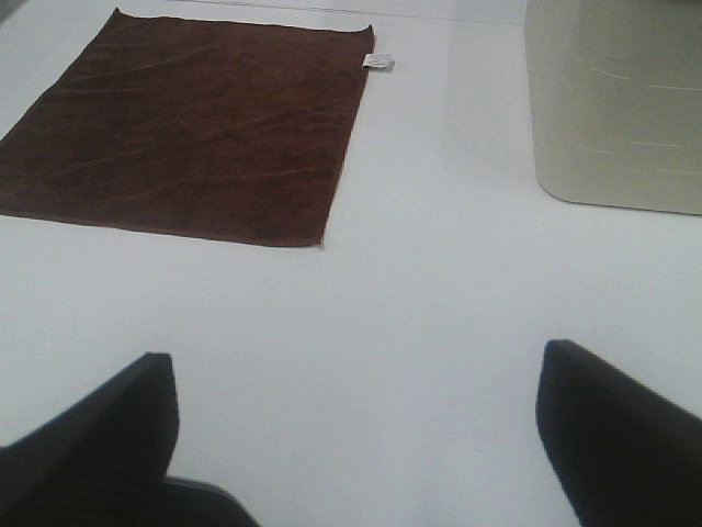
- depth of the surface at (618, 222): 18 inches.
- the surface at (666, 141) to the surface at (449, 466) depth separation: 3 inches.
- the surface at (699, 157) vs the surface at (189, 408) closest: The surface at (189, 408).
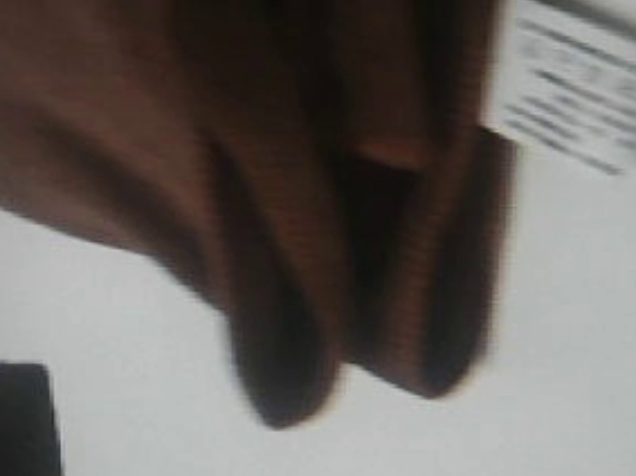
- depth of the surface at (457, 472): 9 inches.
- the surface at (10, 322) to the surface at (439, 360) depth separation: 4 inches.
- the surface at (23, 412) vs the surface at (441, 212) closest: The surface at (23, 412).
